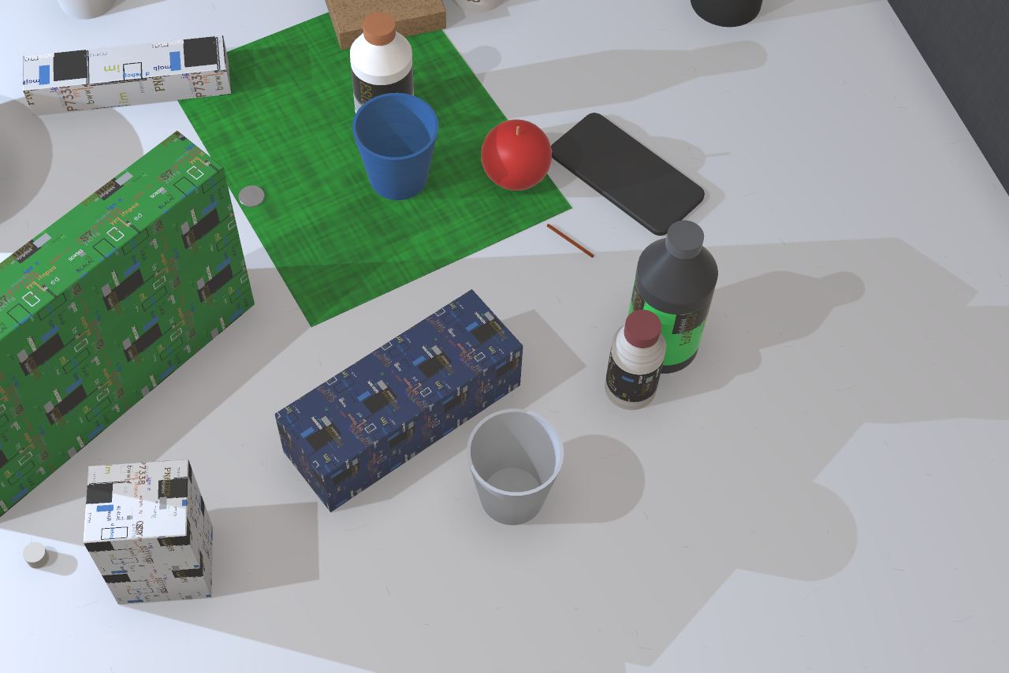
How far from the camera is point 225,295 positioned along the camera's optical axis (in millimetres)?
1274

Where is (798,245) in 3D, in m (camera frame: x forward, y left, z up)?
(1.374, -0.280, 0.087)

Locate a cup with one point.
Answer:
(514, 463)

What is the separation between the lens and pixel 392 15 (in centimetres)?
147.6

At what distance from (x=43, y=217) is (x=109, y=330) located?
0.850 feet

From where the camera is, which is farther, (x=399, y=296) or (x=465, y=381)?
(x=399, y=296)

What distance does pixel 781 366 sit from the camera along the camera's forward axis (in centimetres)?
130.4

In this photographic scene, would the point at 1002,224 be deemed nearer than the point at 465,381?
No

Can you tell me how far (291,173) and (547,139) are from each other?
0.825ft

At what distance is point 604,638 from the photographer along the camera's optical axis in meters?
1.167

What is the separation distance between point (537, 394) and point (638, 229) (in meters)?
0.206

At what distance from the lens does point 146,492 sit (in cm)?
108.4

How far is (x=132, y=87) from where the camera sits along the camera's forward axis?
141.8 centimetres

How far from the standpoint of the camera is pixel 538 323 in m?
1.321

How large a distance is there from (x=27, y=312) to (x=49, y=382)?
88 mm

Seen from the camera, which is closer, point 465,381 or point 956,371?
point 465,381

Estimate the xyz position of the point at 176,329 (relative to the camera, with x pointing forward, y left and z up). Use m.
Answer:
(1.244, 0.282, 0.006)

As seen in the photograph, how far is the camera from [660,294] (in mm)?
1197
